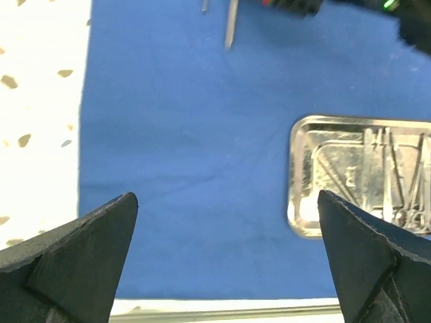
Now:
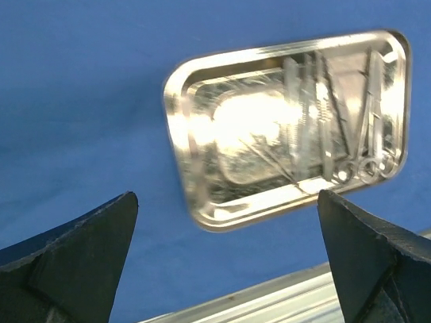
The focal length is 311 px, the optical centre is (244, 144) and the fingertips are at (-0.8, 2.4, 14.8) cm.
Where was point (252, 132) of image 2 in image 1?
[337, 171]
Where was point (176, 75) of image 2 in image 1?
[299, 123]
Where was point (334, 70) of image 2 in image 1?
[397, 142]
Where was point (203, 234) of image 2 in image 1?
[291, 238]
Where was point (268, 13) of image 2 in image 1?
[359, 98]
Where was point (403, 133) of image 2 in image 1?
out of view
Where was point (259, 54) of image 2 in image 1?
[349, 121]
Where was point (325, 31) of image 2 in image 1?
[393, 116]
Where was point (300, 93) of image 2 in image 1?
[372, 152]
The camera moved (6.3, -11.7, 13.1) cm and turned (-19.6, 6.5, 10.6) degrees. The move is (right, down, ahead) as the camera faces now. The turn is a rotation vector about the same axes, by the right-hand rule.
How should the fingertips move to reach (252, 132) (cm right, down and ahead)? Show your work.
Same point in image 1: (337, 171)
Lens distortion: small
Without the rotation = (337, 171) rotated by (19.6, -6.5, -10.6) degrees = (296, 49)
Shift in y = 49 - 132 = -83 px
Pixels from centre = 49 - 144 = -95 px
Depth = (focal length × move down - pixels from centre × move ahead) / shift = (311 × (-11.7) - (-95) × 13.1) / (-83) = (-3638.7 - (-1244.5)) / (-83) = -2394.2 / (-83) = 28.8 cm
Right of the camera = (x - centre x) × depth / focal length = (252 - 244) × 28.8 / 311 = 0.7 cm
Down from the camera = (y - centre y) × depth / focal length = (132 - 144) × 28.8 / 311 = -1.1 cm
From the fingertips = (right, down, depth) - fingertips = (0.7, -1.1, 28.8) - (-0.8, 2.4, 14.8) = (1.5, -3.5, 14.0) cm
If I closed now, would that point be between the fingertips? no
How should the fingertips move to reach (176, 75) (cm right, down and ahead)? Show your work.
Same point in image 1: (299, 123)
Lens distortion: small
Without the rotation = (299, 123) rotated by (19.6, -6.5, -10.6) degrees = (251, 3)
Shift in x = 251 - 176 = 75 px
Pixels from centre = 251 - 244 = 7 px
Depth = (focal length × move right - pixels from centre × move ahead) / shift = (311 × 6.3 - 7 × 13.1) / 75 = (1959.3 - 91.7) / 75 = 1867.6 / 75 = 24.9 cm
Right of the camera = (x - centre x) × depth / focal length = (176 - 244) × 24.9 / 311 = -5.4 cm
Down from the camera = (y - centre y) × depth / focal length = (75 - 144) × 24.9 / 311 = -5.5 cm
From the fingertips = (right, down, depth) - fingertips = (-5.4, -5.5, 24.9) - (-0.8, 2.4, 14.8) = (-4.6, -7.9, 10.1) cm
If I closed now, would that point be between the fingertips? no
